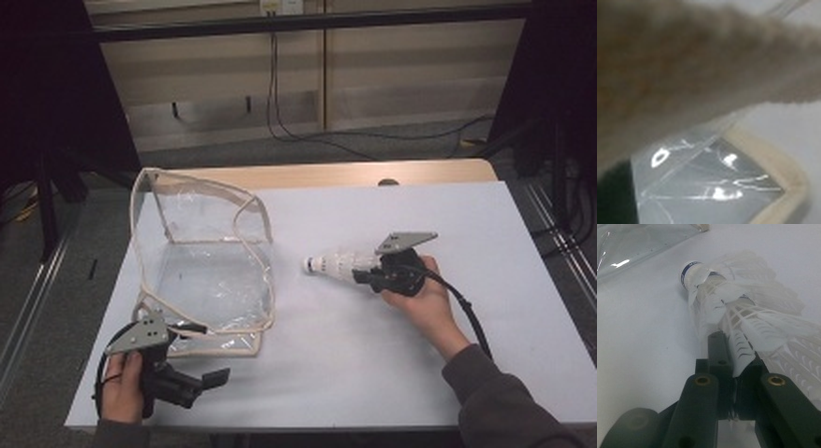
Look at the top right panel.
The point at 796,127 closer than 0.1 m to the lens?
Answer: No.
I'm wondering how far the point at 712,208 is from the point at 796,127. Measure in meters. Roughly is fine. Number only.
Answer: 0.06
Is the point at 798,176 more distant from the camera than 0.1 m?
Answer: Yes.
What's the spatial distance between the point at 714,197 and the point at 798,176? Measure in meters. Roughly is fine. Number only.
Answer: 0.03
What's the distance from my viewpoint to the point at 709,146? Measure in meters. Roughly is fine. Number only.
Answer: 0.19
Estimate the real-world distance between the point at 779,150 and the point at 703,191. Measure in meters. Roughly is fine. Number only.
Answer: 0.04
